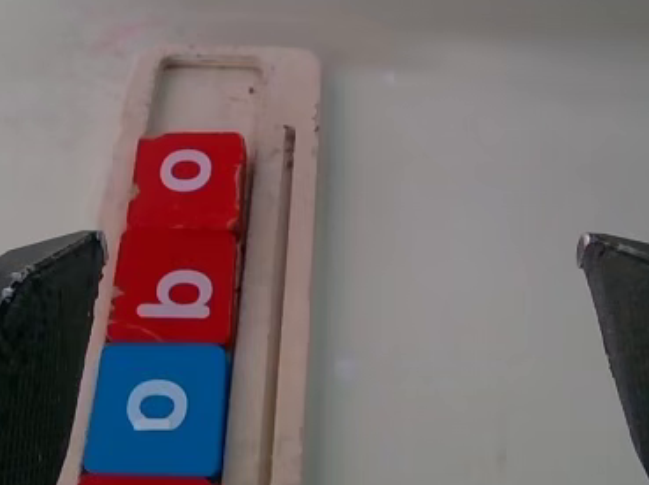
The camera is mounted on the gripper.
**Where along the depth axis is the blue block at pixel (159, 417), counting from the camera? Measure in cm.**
about 16.2 cm

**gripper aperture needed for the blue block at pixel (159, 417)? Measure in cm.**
about 3.1 cm

